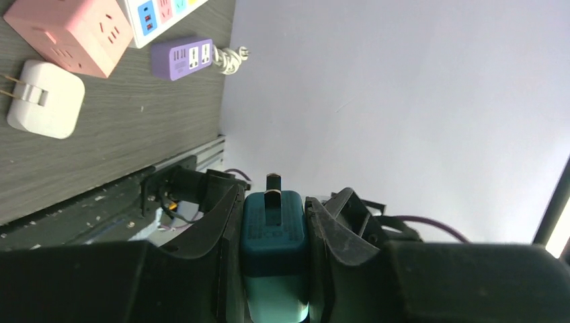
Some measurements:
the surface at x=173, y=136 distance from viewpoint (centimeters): 55
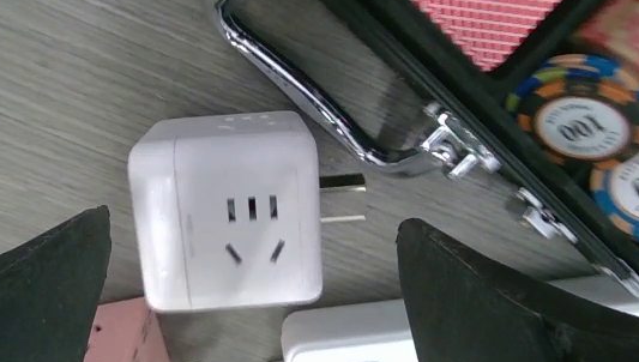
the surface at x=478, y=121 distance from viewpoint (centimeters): 18
